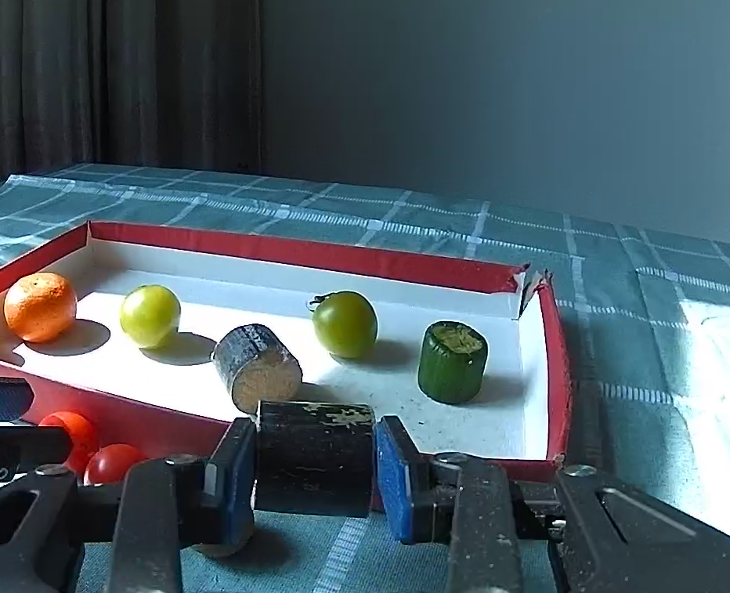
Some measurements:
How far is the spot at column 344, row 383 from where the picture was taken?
29.3 cm

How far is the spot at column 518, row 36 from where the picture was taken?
104.2 cm

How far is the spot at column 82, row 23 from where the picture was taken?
89.2 cm

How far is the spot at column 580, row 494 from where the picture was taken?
8.4 cm

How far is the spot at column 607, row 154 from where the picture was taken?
102.8 cm

